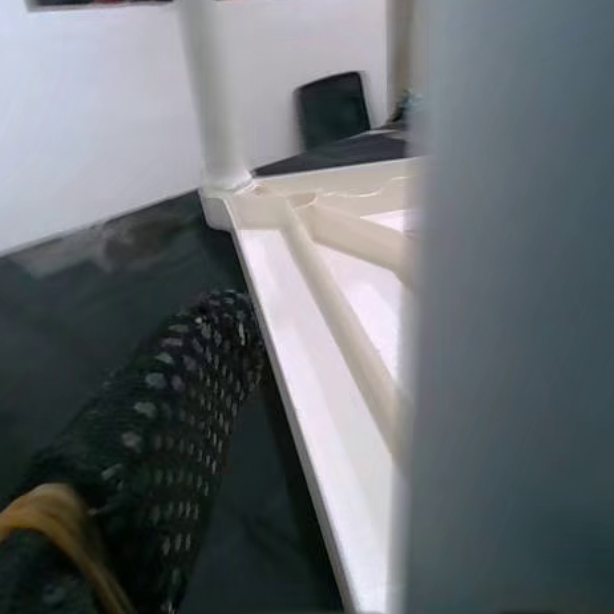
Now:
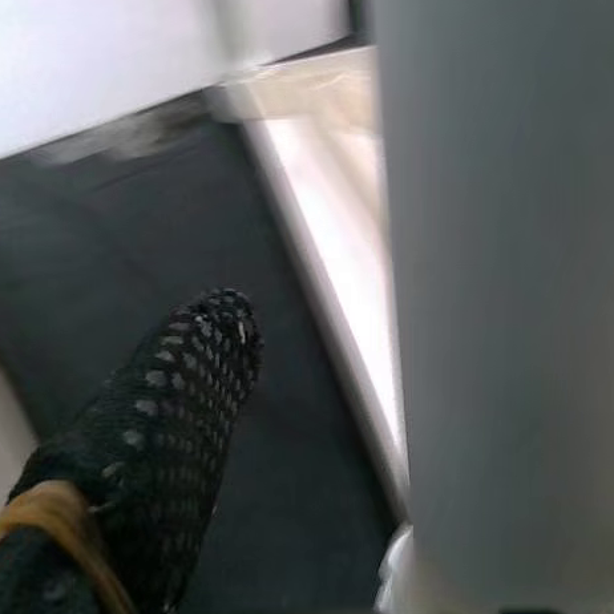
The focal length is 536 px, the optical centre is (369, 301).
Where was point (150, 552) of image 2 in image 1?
on the gripper
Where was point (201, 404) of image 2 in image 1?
on the gripper
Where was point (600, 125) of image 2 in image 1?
out of view
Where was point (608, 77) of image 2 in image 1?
out of view
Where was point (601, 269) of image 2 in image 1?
out of view
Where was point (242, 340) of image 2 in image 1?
on the gripper
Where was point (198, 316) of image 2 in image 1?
on the gripper
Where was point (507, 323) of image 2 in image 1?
out of view
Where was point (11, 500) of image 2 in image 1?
on the gripper
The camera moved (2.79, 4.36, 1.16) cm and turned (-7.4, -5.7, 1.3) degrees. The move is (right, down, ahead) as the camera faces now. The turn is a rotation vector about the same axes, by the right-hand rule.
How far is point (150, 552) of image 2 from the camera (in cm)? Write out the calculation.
Match in image 1: it moves with the camera, so can't triangulate
Estimated depth: about 5.7 cm
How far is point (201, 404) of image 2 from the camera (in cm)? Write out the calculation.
Match in image 1: it moves with the camera, so can't triangulate
Estimated depth: about 7.0 cm
